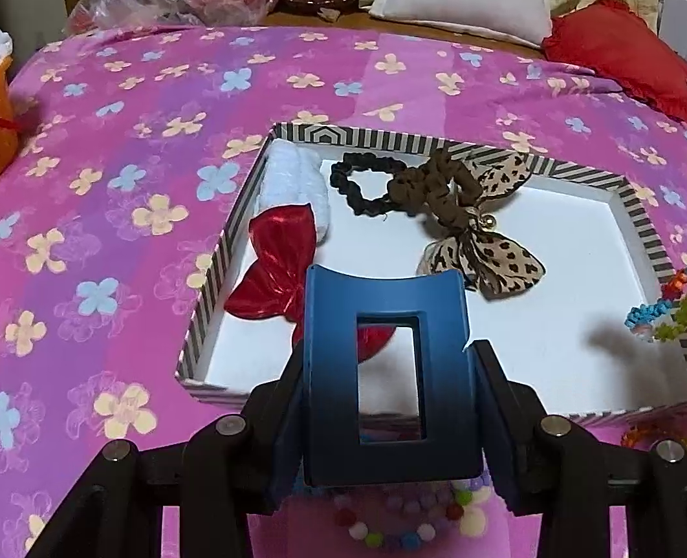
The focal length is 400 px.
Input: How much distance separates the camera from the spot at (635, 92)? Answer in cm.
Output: 50.1 cm
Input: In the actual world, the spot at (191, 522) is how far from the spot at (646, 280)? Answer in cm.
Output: 34.2 cm
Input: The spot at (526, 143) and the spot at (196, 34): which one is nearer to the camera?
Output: the spot at (526, 143)
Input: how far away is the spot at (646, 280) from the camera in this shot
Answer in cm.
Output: 25.8 cm
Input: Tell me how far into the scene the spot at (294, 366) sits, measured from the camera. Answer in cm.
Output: 10.5 cm
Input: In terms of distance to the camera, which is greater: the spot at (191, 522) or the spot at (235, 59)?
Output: the spot at (235, 59)
